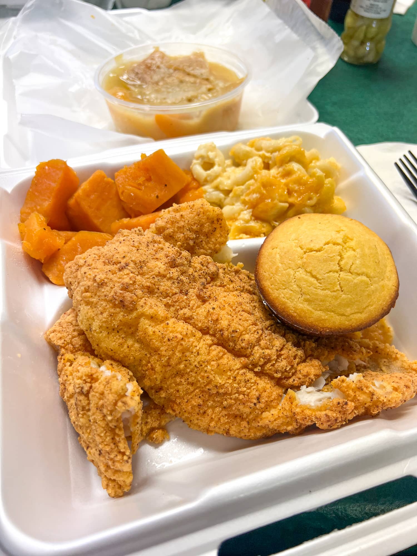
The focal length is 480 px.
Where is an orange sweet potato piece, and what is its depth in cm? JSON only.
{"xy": [149, 183], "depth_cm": 29.7}
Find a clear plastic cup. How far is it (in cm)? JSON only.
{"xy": [181, 113], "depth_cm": 35.2}
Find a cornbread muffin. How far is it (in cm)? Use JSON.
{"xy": [327, 274], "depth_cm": 23.3}
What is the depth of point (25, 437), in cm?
20.3
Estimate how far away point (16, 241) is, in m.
0.266
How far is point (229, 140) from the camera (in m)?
0.335
